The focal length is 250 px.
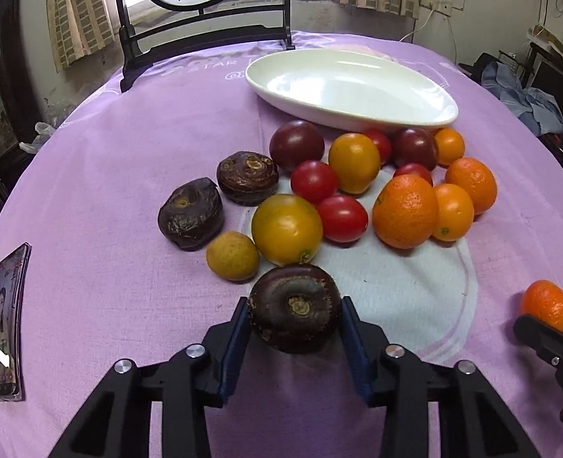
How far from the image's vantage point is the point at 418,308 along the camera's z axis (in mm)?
118

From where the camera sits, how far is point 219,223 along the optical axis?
151mm

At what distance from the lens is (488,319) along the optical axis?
0.108m

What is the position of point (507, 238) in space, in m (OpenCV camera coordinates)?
(0.186, 0.004, 0.141)

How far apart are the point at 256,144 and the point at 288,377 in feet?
0.589

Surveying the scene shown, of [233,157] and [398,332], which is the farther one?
[233,157]

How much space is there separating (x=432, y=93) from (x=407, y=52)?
0.957 ft

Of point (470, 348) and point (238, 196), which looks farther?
point (238, 196)

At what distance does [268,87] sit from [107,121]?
0.243 m

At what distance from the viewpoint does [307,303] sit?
10.2 cm

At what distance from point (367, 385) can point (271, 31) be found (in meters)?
0.562

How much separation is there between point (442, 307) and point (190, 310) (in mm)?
144

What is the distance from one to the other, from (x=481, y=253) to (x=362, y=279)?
100mm

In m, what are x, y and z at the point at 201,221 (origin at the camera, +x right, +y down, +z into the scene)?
(-0.046, -0.005, 0.139)

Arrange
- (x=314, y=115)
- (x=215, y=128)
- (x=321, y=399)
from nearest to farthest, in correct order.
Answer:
1. (x=321, y=399)
2. (x=314, y=115)
3. (x=215, y=128)

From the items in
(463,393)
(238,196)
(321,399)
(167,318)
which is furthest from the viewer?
(238,196)

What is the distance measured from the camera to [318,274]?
0.359ft

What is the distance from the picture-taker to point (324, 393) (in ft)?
0.318

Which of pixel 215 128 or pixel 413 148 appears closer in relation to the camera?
pixel 413 148

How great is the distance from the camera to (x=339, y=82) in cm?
28.5

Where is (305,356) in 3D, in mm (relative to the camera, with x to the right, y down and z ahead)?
(11, 62, 109)

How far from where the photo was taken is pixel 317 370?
104 millimetres

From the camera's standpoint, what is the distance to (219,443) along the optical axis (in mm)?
83
